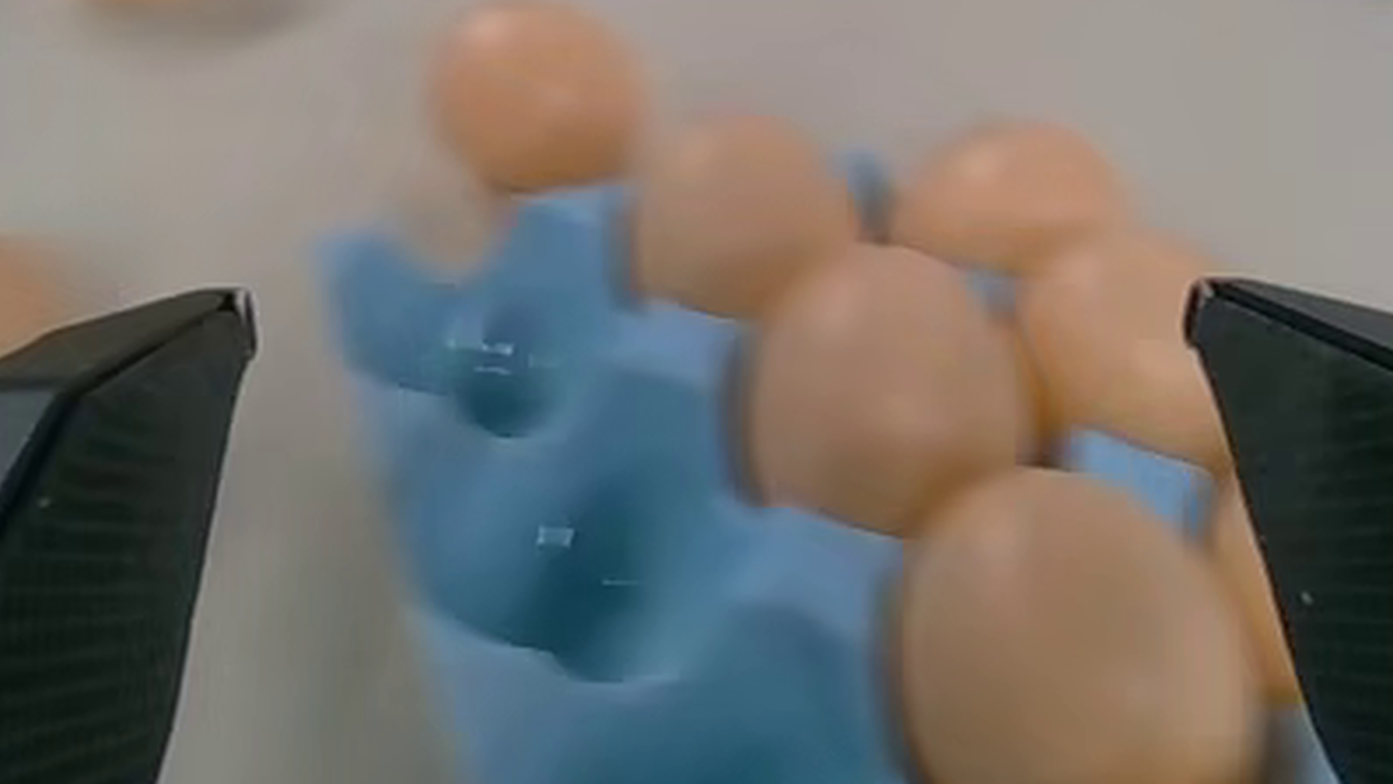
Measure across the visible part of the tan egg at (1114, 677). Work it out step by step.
Physical size ≈ 3.9 cm
Endpoints: (897, 677), (1254, 677)
Size in the image = 1254 − 897 = 357 px
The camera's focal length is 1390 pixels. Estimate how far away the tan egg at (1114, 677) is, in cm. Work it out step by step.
Distance from the camera = focal length × physical size ÷ size in the image = 1390 × 3.9 ÷ 357 = 15.2 cm
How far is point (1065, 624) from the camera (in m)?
0.16
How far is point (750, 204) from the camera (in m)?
0.23
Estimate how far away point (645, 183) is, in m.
0.24
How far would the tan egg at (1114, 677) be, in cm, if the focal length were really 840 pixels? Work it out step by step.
Distance from the camera = focal length × physical size ÷ size in the image = 840 × 3.9 ÷ 357 = 9.2 cm
